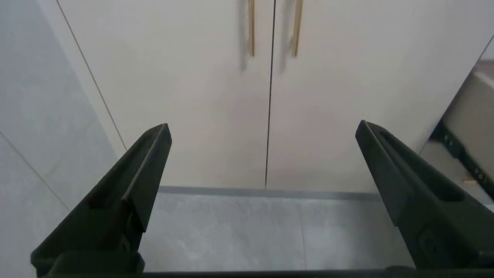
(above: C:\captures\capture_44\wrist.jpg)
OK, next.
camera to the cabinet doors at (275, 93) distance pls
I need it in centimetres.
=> 54.9 centimetres
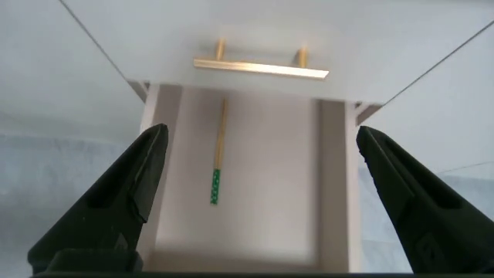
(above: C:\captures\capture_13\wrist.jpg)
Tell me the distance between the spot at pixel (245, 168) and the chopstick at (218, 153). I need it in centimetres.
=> 6.9 centimetres
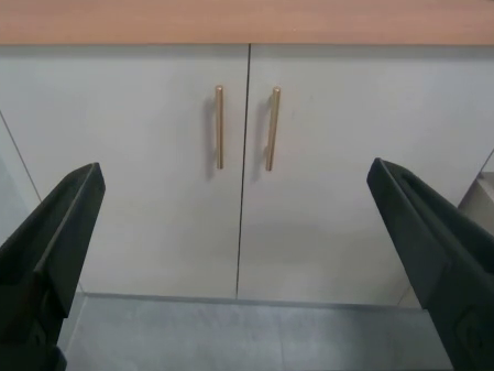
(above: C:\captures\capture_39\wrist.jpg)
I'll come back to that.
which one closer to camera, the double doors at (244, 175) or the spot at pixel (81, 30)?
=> the spot at pixel (81, 30)
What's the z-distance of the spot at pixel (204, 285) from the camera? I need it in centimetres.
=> 86.1 centimetres
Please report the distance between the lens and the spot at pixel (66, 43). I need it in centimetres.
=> 45.1 centimetres
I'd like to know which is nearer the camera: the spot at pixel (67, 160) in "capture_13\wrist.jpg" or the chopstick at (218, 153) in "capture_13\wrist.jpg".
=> the chopstick at (218, 153) in "capture_13\wrist.jpg"
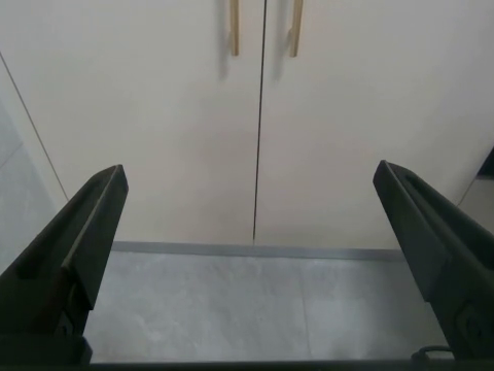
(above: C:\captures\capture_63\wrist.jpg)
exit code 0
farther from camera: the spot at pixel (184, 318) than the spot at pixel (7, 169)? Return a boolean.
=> true
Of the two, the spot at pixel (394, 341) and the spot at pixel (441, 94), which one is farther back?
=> the spot at pixel (394, 341)
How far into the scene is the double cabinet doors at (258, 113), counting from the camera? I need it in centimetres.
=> 54.3 centimetres
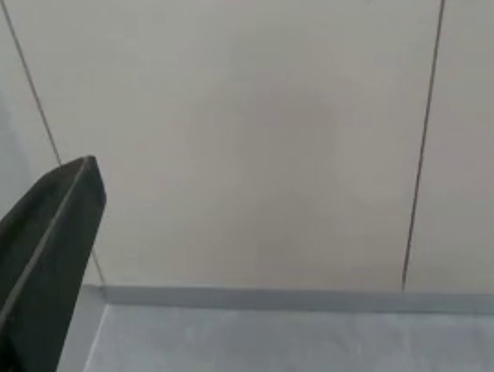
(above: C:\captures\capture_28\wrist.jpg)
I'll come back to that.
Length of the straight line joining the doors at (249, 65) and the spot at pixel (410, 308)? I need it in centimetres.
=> 47.7 centimetres
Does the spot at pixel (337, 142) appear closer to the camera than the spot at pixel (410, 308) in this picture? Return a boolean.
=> true
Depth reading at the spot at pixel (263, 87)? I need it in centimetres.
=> 58.4 centimetres
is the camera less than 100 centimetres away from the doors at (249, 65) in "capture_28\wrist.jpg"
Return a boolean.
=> true
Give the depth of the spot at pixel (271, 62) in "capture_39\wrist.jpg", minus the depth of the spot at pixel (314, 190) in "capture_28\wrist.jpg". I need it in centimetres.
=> -17.6 centimetres
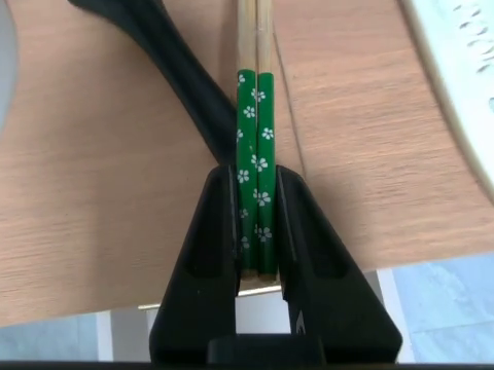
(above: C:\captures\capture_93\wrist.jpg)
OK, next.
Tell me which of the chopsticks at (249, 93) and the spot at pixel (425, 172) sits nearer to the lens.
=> the chopsticks at (249, 93)
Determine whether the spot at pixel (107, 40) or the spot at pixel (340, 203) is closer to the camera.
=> the spot at pixel (340, 203)
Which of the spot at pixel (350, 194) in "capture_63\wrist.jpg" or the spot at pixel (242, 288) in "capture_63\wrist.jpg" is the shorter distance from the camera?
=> the spot at pixel (350, 194) in "capture_63\wrist.jpg"
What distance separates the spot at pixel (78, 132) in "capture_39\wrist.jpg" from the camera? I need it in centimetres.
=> 55.7 centimetres
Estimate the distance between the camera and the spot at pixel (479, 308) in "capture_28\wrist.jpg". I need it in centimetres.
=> 84.1 centimetres
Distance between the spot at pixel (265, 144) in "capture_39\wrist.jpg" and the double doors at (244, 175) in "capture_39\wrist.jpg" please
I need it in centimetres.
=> 7.4 centimetres
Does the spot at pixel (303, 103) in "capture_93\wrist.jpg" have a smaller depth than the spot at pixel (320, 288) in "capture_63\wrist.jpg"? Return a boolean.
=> true
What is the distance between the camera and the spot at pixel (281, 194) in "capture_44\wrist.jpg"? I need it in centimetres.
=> 88.2 centimetres
